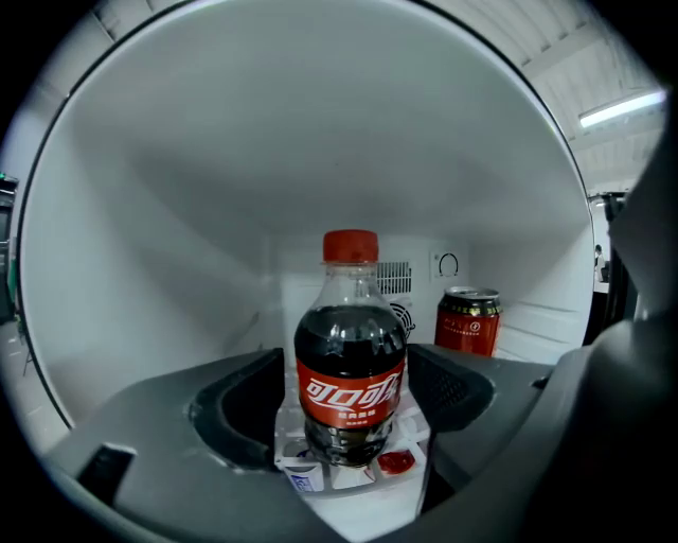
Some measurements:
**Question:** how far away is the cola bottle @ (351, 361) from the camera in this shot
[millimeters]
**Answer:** Maybe 84 millimeters.

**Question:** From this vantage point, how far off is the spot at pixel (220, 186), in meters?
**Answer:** Roughly 0.072 meters.

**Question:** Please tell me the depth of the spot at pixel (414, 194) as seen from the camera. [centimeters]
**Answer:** Close to 9.8 centimeters.

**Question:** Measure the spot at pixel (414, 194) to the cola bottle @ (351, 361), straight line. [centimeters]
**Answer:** The distance is about 11.4 centimeters.

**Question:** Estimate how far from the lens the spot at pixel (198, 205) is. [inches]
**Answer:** Approximately 2.8 inches.

